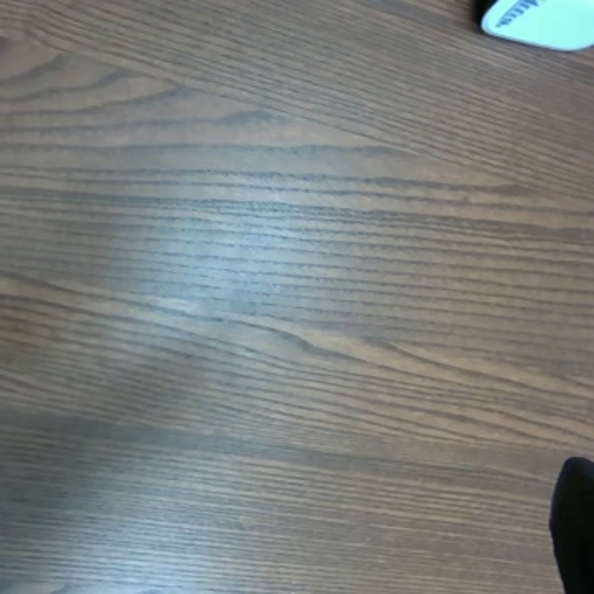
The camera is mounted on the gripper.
Question: How far is the white barcode scanner from where the picture was taken, in m? No need to be exact. Answer in JSON.
Answer: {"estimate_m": 0.33}

Question: Camera view: the white barcode scanner left or right of the gripper? Answer in JSON.
Answer: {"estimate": "right"}

Question: In image space from the wrist cam, does the gripper go up or down toward the white barcode scanner? Answer in JSON.
Answer: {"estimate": "up"}

